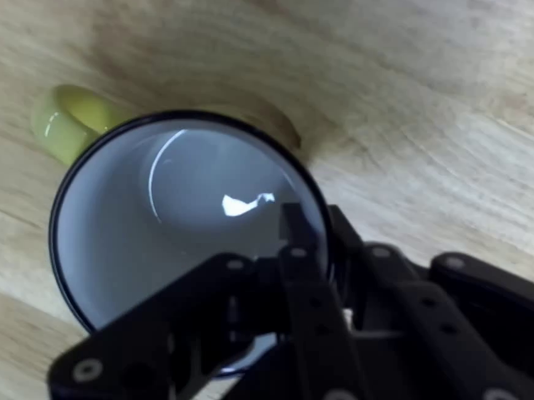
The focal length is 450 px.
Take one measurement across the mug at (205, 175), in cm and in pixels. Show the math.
Actual span: about 8.8 cm
Edges: (52, 214), (292, 154)
Span in pixels = sqrt((292 - 52)^2 + (214 - 154)^2) = 247 px
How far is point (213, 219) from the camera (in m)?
0.213
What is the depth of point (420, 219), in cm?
22.4
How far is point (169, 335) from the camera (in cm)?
9.3
